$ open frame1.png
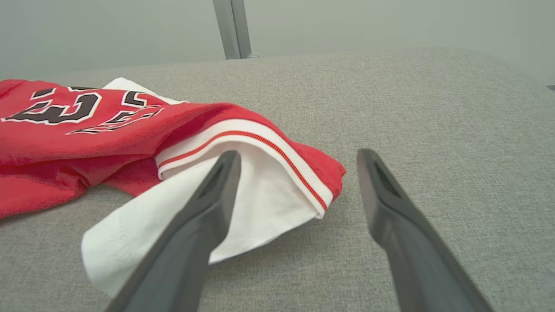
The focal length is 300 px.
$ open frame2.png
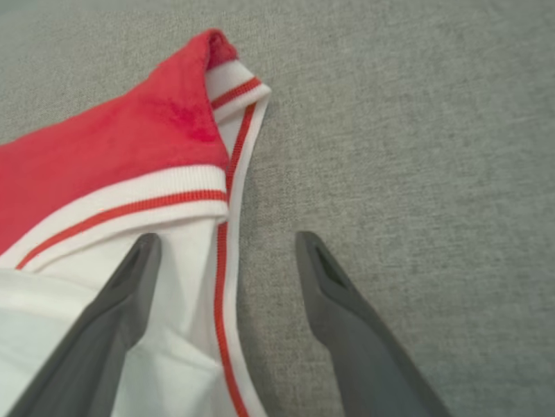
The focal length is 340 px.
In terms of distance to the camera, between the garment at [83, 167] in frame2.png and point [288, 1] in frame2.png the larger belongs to point [288, 1] in frame2.png.
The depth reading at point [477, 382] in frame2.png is 0.09 m.
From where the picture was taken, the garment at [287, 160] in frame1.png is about 0.15 m away.
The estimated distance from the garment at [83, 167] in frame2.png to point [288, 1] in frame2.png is 0.12 m.
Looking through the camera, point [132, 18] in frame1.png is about 0.68 m away.
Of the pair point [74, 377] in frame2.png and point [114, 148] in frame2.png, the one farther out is point [114, 148] in frame2.png.
